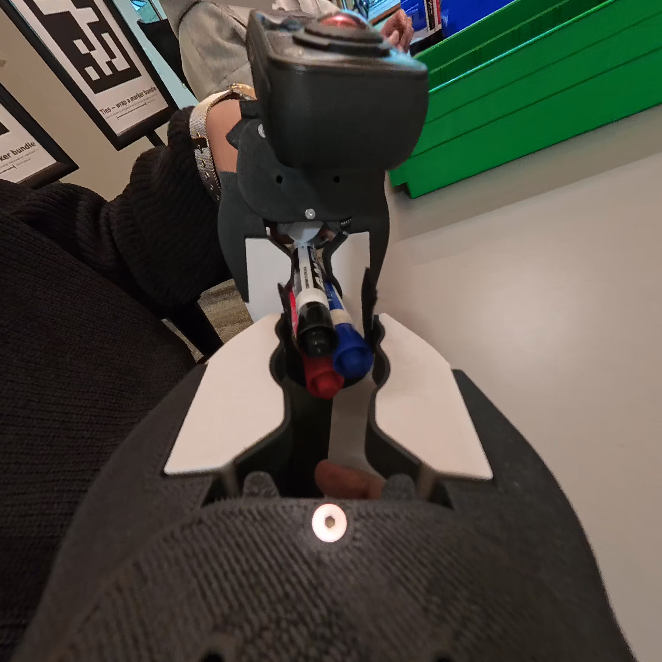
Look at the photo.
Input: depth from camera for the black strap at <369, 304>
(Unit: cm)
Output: Approx. 13 cm.
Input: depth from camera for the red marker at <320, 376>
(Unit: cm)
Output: Approx. 13 cm.
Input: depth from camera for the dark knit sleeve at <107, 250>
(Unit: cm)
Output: Approx. 29 cm.
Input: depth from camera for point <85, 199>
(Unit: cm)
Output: Approx. 29 cm.
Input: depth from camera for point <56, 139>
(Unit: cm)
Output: Approx. 223 cm.
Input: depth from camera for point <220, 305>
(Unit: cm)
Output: Approx. 193 cm.
